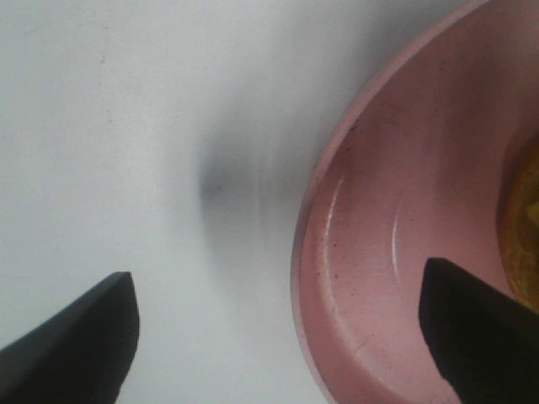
Tell me whether the pink plate at pixel <379, 252> is left or right of the end effector.
Right
Estimate the gripper-frame move that brings the fingertips to the burger at pixel <525, 224>. Give it in mm. Roughly is fine.
Right: 97 millimeters; up: 2 millimeters; forward: 41 millimeters
how far till the fingertips are even with the pink plate at pixel <379, 252>
Give it in mm. Roughly is fine.
48 millimeters
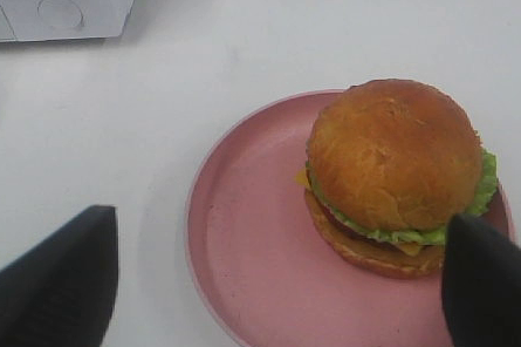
Tell me whether the burger at pixel <395, 168> is left or right of the end effector.
Right
Estimate the gripper-frame move that brings the fingertips to the round pink plate at pixel <253, 273>. Give it in mm. Roughly is fine.
Left: 17 millimeters; down: 155 millimeters; forward: 195 millimeters
how far till the fingertips are even with the burger at pixel <395, 168>
Give it in mm. Roughly is fine.
168 millimeters
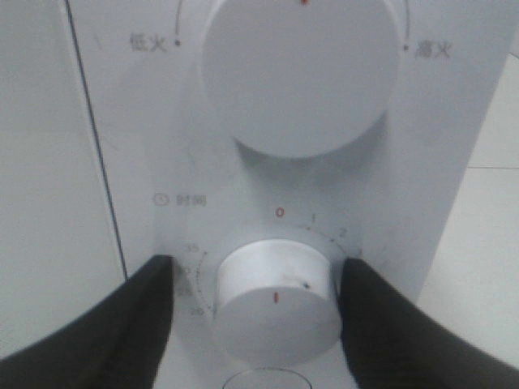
Estimate the gripper-frame move that brings the fingertips to the larger round white knob at pixel <300, 73>. Give it in mm. Roughly is fine.
Right: 7 millimeters; up: 64 millimeters; back: 26 millimeters
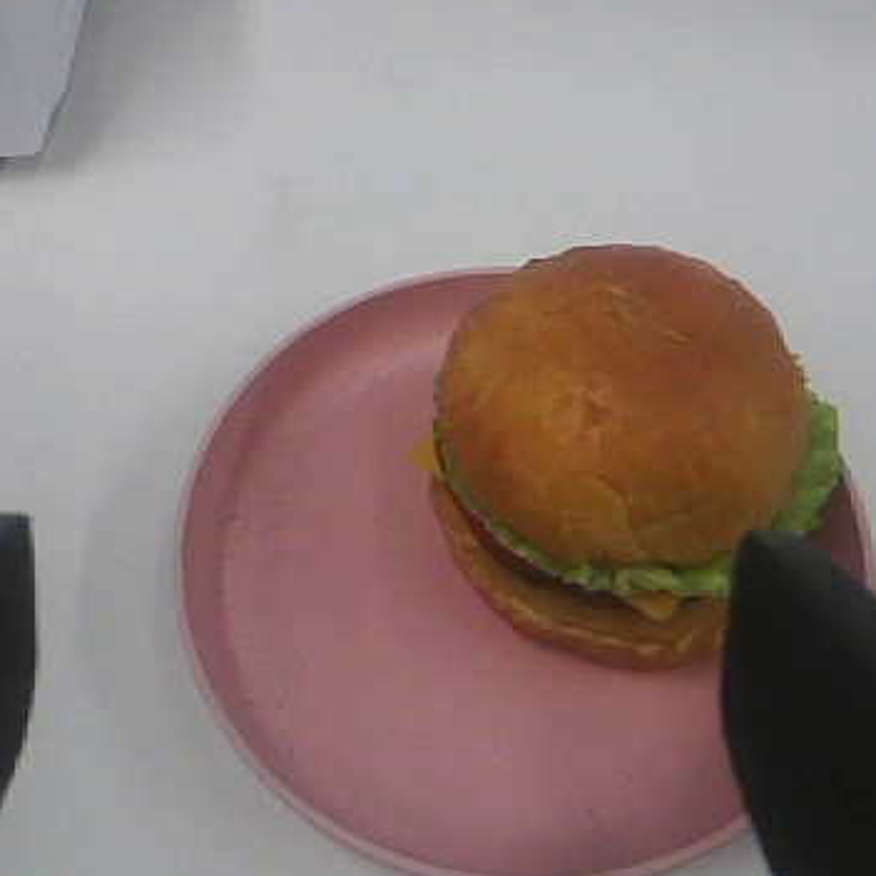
Estimate the gripper-frame move that brings the fingertips to the round pink plate at pixel <304, 645>. Give it in mm. Roughly is fine.
Left: 22 millimeters; down: 153 millimeters; forward: 198 millimeters
